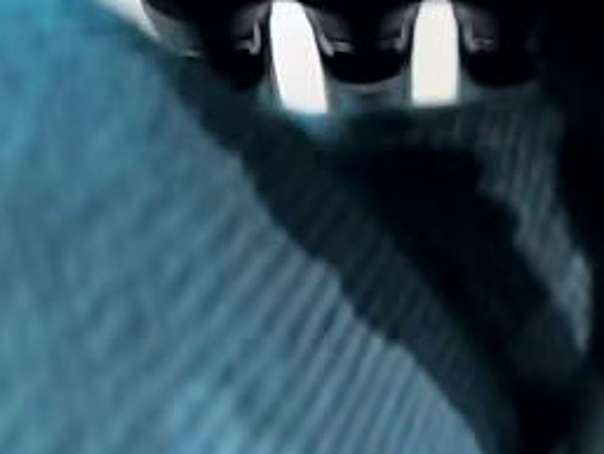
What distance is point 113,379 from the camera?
4.01 inches

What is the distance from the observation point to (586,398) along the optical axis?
76 millimetres

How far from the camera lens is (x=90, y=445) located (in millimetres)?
95

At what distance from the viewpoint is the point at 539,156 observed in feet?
0.36

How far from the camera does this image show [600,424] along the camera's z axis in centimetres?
7.4

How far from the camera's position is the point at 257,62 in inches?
4.69

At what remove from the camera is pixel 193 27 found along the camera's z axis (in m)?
0.12

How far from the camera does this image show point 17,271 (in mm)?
113

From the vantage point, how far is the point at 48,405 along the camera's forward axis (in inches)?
3.90
